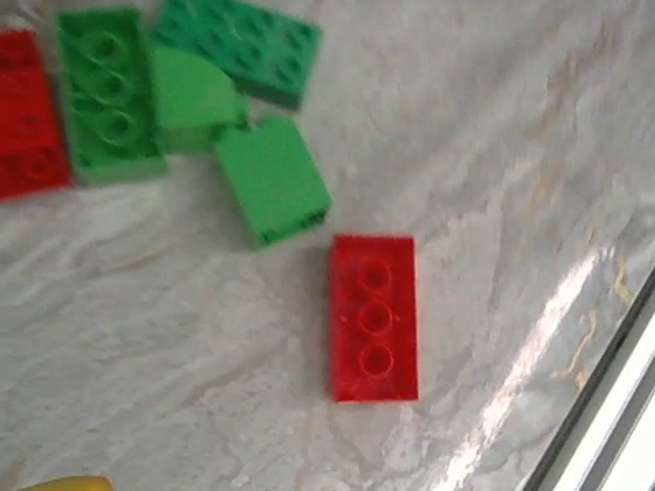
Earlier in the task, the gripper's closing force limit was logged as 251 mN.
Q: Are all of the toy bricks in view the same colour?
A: No, they are not.
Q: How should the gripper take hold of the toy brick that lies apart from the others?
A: Grip it gently across its two long, parallel sides and lift it straight up.
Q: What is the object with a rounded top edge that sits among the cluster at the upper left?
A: It is a light green toy building block with a curved side.
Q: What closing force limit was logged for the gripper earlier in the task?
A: 251 mN
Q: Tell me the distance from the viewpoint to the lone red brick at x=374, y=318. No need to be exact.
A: About 25 cm
